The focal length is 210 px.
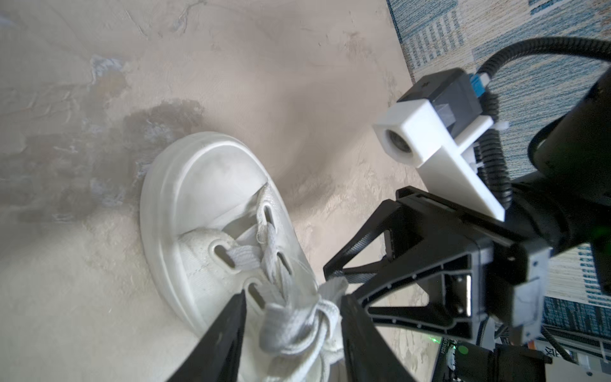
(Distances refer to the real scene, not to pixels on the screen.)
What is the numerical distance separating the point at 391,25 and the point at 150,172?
0.518m

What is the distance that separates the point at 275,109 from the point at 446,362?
1.679 feet

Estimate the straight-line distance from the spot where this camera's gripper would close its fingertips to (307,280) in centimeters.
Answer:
4.8

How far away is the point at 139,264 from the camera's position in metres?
0.146

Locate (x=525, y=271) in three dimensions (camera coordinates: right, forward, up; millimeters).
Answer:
(118, 109, -41)

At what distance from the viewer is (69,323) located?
0.124 metres

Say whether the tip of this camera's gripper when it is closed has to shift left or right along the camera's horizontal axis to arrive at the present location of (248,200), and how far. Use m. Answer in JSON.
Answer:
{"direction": "left", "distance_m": 0.030}

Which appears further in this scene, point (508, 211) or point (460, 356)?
point (460, 356)

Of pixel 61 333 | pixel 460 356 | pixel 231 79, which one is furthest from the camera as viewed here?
pixel 460 356

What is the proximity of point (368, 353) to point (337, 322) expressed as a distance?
7.1 centimetres

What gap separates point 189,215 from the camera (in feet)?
0.416

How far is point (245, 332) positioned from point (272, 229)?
0.057 metres

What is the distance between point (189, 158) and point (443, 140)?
0.476 feet

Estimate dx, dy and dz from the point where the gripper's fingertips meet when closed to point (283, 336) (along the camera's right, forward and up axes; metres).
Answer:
(-0.004, 0.016, -0.022)

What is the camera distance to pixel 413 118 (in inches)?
4.48

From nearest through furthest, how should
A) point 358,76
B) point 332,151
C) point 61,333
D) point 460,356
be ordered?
point 61,333
point 332,151
point 358,76
point 460,356

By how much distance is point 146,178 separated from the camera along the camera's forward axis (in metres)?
0.142

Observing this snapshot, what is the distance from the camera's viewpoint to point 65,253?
0.126m

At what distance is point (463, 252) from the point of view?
115mm

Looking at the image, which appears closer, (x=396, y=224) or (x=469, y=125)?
(x=469, y=125)

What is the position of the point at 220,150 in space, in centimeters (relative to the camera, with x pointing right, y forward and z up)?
(-4.7, 13.8, 2.1)

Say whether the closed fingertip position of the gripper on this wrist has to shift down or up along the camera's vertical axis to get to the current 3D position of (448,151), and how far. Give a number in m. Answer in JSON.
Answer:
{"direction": "up", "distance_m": 0.068}

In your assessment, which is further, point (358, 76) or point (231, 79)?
point (358, 76)

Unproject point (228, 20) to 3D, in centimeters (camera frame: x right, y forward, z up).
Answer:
(-6.4, 20.9, 15.0)

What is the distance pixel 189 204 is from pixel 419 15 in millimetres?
593

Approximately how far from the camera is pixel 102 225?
5.40 inches

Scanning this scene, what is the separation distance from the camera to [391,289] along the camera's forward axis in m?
0.128
